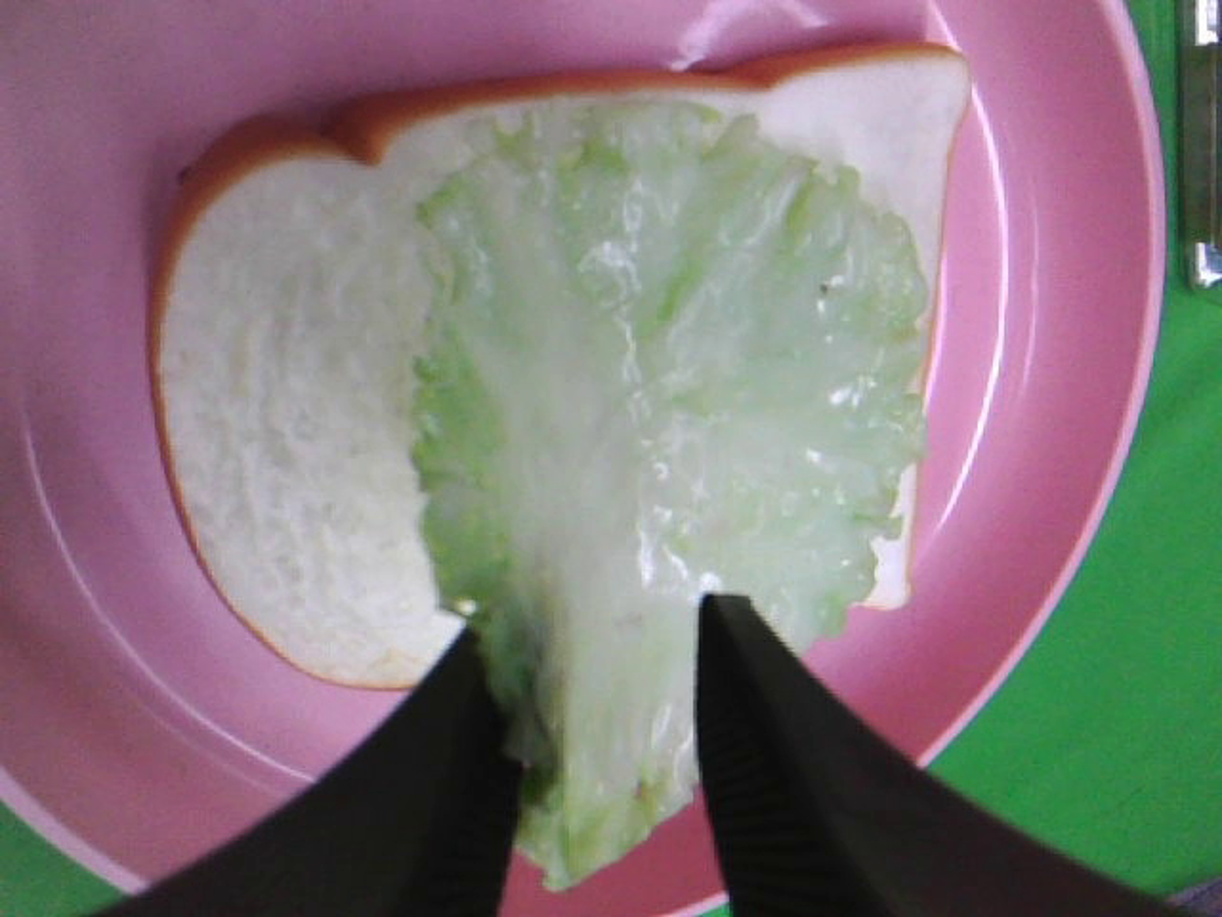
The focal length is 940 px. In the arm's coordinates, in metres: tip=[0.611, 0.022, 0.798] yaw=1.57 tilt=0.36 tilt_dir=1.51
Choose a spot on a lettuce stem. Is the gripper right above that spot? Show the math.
Lettuce stem: pixel (592, 707)
Going straight down, the gripper lands at: (606, 664)
Error right in the image: about -0.007 m
Error up in the image: about 0.006 m, after correcting for the viewing angle (in raw pixels, the point is below the landing spot)
Image right, in the arm's axes = (cos(yaw), sin(yaw)) = (cos(1.57), sin(1.57)) = (0.001, 1.000)
Image up, in the arm's axes = (-sin(yaw), cos(yaw)) = (-1.000, 0.001)
Move = error right * image right + error up * image up = -0.007 * (0.001, 1.000) + 0.006 * (-1.000, 0.001) = (-0.006, -0.007) m
Goal = tip + move = (0.611, 0.022) + (-0.006, -0.007) = (0.605, 0.015) m
Distance to move = sqrt((-0.006)^2 + (-0.007)^2) = 0.009 m
Lined up (within 0.02 m)? 0.009 < 0.02, so yes
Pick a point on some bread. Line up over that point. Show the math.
Bread: pixel (268, 480)
Going straight down, the gripper lands at: (606, 664)
Error right in the image: about -0.037 m
Error up in the image: about 0.012 m
Image right, in the arm's axes = (cos(yaw), sin(yaw)) = (cos(1.57), sin(1.57)) = (0.001, 1.000)
Image up, in the arm's axes = (-sin(yaw), cos(yaw)) = (-1.000, 0.001)
Move = error right * image right + error up * image up = -0.037 * (0.001, 1.000) + 0.012 * (-1.000, 0.001) = (-0.012, -0.037) m
Goal = tip + move = (0.611, 0.022) + (-0.012, -0.037) = (0.599, -0.015) m
Distance to move = sqrt((-0.012)^2 + (-0.037)^2) = 0.039 m
Lined up before moving (within 0.02 m)? 0.039 >= 0.02, so no
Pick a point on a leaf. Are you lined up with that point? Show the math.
Leaf: pixel (667, 383)
Going straight down, the gripper lands at: (606, 664)
Error right in the image: about 0.010 m
Error up in the image: about 0.035 m
Image right, in the arm's axes = (cos(yaw), sin(yaw)) = (cos(1.57), sin(1.57)) = (0.001, 1.000)
Image up, in the arm's axes = (-sin(yaw), cos(yaw)) = (-1.000, 0.001)
Move = error right * image right + error up * image up = 0.010 * (0.001, 1.000) + 0.035 * (-1.000, 0.001) = (-0.035, 0.010) m
Goal = tip + move = (0.611, 0.022) + (-0.035, 0.010) = (0.576, 0.032) m
Distance to move = sqrt((-0.035)^2 + 0.010^2) = 0.036 m
Lined up (within 0.02 m)? 0.036 >= 0.02, so no
